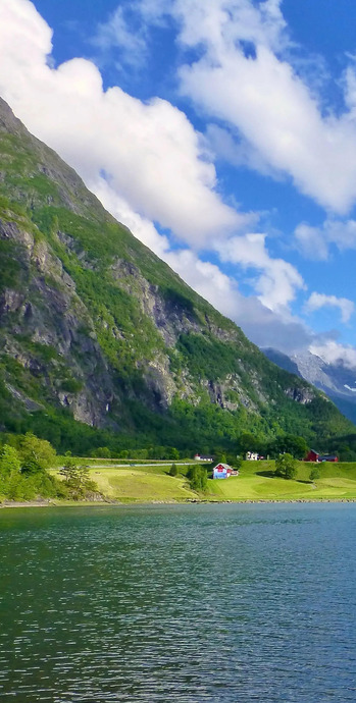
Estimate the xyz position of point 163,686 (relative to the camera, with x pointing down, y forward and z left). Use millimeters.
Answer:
(18128, 35250, 773)

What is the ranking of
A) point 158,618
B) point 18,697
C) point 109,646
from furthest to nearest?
point 158,618, point 109,646, point 18,697

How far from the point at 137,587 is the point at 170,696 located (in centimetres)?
3172

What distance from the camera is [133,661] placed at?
39.9m

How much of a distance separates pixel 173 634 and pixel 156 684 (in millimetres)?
11256

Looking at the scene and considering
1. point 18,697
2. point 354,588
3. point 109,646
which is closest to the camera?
point 18,697

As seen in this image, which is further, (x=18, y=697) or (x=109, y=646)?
(x=109, y=646)

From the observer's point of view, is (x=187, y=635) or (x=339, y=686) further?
(x=187, y=635)

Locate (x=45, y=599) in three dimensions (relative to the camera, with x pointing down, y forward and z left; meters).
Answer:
(22.00, 57.72, 11.75)

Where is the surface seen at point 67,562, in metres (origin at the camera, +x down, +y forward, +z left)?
(25.56, 78.69, 13.30)

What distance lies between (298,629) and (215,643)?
7.18 metres

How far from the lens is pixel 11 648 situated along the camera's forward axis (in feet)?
138

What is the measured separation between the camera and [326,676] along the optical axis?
122ft

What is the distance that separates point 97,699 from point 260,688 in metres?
8.71

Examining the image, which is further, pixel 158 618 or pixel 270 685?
pixel 158 618

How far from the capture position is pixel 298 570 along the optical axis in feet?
244

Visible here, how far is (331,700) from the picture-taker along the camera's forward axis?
33094 millimetres

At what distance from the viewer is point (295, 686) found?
3522 cm

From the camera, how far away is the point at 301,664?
39125 millimetres

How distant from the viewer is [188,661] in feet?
131

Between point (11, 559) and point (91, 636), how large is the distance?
36.8 metres

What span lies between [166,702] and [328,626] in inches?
780

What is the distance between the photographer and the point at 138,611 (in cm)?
5406
